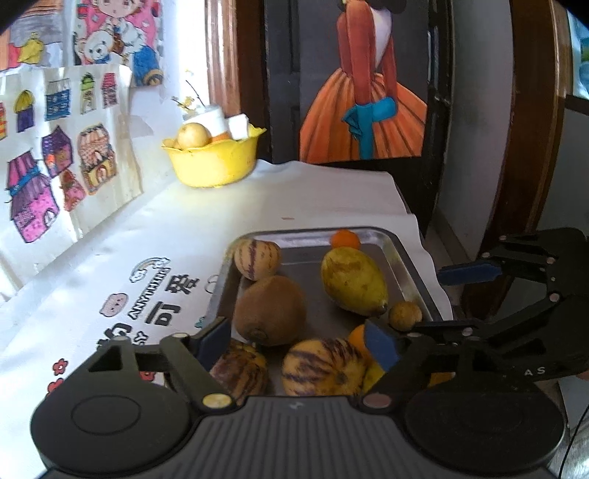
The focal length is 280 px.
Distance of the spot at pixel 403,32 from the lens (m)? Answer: ~0.713 m
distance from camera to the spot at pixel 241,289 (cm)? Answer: ~26.8 cm
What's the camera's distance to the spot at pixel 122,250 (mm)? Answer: ~333 mm
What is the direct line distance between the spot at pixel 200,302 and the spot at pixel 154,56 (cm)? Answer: ~50.6 cm
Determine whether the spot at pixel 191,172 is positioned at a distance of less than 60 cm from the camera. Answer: yes
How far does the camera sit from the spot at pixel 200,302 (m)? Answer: ~0.255 m
